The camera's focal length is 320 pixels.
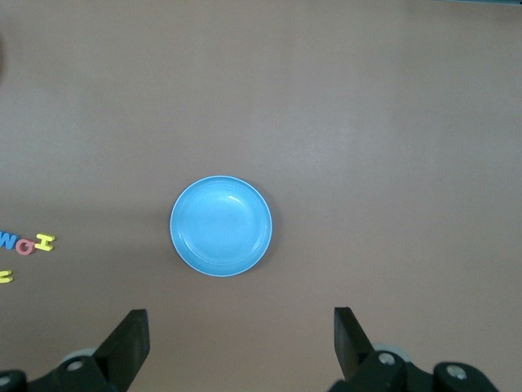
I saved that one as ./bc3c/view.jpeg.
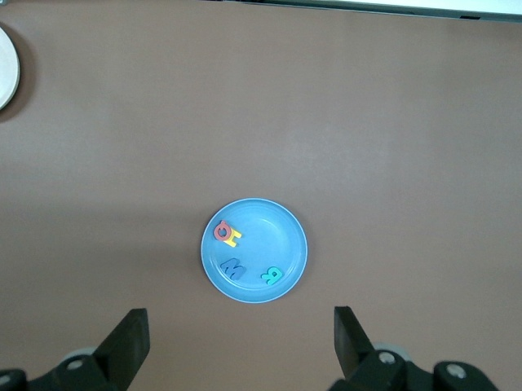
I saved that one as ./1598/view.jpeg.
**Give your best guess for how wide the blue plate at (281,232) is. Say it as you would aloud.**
Twenty centimetres.

